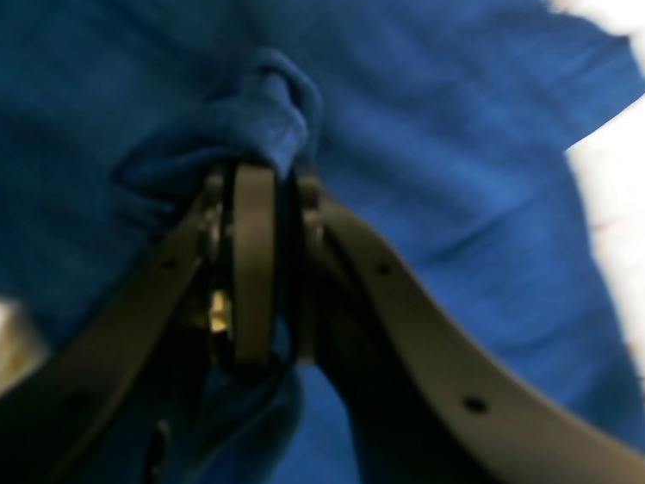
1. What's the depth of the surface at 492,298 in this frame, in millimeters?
248 mm
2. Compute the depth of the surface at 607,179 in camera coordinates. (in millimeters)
304 mm
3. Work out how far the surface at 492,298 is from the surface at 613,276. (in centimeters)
10.3 cm
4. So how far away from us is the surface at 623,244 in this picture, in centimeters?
30.6 cm
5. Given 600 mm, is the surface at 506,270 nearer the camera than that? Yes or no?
yes
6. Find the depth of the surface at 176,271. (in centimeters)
8.1 cm
